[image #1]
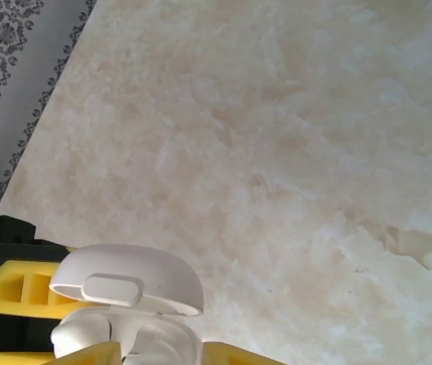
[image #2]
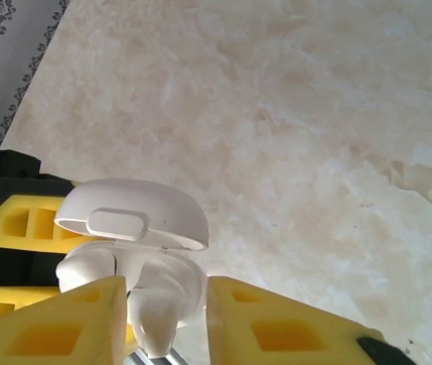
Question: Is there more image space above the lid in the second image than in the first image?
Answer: no

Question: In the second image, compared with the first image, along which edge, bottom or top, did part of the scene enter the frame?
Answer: bottom

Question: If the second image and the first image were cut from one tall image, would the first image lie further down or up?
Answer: up

